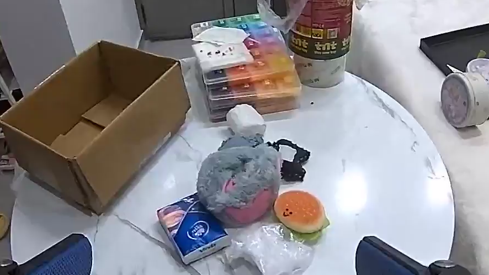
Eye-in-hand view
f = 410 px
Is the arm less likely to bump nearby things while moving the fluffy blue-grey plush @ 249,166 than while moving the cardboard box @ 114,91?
yes
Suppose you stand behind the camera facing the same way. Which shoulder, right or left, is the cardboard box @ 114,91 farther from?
right
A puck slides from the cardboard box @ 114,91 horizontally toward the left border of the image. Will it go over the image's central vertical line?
no
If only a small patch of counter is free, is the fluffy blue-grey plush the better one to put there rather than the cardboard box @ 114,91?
yes
